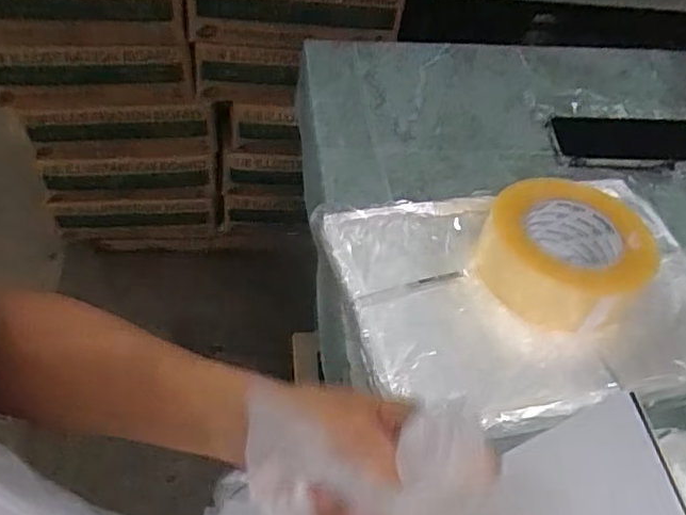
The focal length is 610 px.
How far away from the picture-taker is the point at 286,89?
1367 mm

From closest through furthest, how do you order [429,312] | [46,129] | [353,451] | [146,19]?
[353,451]
[429,312]
[146,19]
[46,129]

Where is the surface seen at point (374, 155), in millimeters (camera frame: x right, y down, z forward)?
(35, -116, 690)

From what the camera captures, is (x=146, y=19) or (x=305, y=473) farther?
(x=146, y=19)

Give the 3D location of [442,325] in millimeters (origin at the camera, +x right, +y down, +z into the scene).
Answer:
(78, 54, 485)

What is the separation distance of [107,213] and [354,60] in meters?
0.96

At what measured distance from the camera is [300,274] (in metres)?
1.74

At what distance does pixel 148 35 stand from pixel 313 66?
611mm

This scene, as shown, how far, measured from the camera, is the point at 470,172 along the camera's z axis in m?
0.68

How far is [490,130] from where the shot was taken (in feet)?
2.42

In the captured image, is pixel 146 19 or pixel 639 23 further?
pixel 639 23

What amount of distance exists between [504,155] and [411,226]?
7.90 inches

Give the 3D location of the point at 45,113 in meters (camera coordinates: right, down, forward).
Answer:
(-0.678, -0.328, 1.338)

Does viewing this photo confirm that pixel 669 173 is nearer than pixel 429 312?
No

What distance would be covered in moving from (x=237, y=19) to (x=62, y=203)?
2.185ft

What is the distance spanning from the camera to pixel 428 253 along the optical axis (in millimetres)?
550

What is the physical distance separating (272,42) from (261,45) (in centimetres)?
2.4

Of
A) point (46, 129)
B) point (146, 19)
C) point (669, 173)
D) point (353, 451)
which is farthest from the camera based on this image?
point (46, 129)

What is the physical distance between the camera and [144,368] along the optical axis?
0.33 metres

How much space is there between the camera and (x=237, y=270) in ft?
5.71

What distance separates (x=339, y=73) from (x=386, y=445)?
2.211 ft

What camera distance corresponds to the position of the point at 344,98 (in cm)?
77.2

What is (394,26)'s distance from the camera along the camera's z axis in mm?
1384
